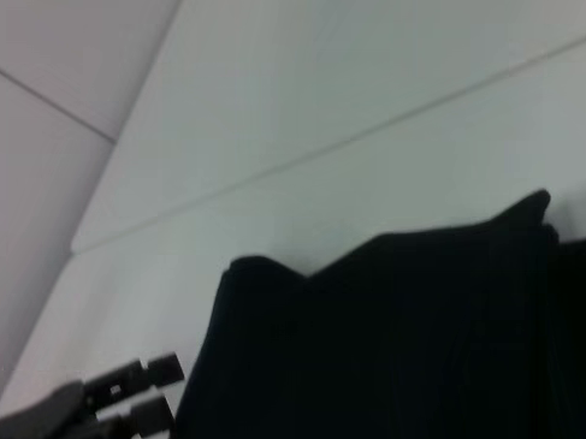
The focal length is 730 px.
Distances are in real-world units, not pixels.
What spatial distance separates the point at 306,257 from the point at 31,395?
0.398 m

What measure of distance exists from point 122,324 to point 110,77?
17.55 inches

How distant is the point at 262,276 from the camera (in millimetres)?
448

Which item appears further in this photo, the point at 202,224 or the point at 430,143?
the point at 202,224

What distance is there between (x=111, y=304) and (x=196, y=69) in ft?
1.036

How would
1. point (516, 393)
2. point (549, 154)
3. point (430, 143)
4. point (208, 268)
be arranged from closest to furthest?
1. point (516, 393)
2. point (549, 154)
3. point (430, 143)
4. point (208, 268)

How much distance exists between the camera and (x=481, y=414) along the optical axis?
0.949ft

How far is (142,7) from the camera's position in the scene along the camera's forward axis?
1.037 meters

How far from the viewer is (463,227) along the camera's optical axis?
355mm

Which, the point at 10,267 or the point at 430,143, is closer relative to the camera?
the point at 430,143

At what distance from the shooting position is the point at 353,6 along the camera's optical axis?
62.9 centimetres

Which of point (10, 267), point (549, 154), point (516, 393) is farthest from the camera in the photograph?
point (10, 267)

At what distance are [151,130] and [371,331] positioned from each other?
593 mm

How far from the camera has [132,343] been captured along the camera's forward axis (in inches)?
24.52

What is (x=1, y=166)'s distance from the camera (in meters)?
0.889

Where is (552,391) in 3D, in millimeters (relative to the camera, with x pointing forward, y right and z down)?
(279, 100, 66)

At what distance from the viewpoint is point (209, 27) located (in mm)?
915

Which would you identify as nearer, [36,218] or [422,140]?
[422,140]

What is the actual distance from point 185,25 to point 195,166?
354 mm

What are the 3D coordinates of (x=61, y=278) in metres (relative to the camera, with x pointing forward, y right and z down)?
(0.860, -0.266, 0.068)

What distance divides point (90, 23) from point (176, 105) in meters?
0.218

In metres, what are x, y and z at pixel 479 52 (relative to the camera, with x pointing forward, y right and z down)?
(0.455, 0.117, -0.105)

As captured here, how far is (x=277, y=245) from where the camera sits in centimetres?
52.4
